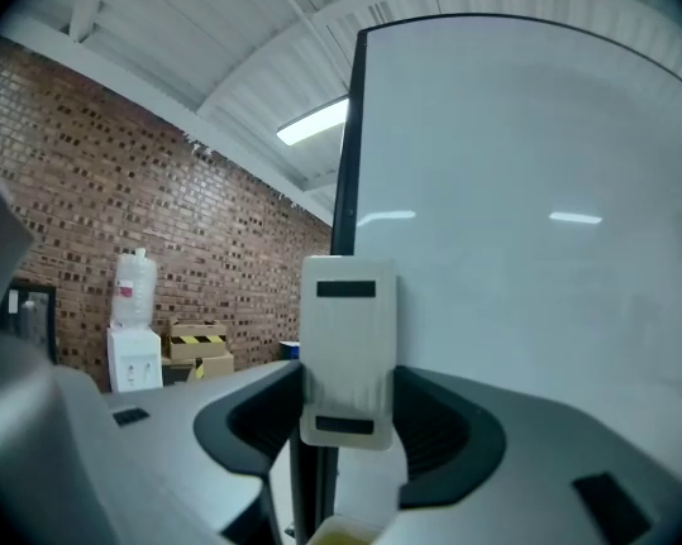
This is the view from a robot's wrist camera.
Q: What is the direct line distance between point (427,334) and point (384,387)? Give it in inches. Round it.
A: Straight line: 2 inches.
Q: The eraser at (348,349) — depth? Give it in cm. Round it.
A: 9 centimetres.
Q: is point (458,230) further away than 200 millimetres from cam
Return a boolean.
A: False
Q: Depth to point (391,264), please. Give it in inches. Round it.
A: 4 inches.
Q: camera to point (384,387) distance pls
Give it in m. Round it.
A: The depth is 0.09 metres.
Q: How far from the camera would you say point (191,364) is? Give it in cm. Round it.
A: 105 centimetres from the camera.
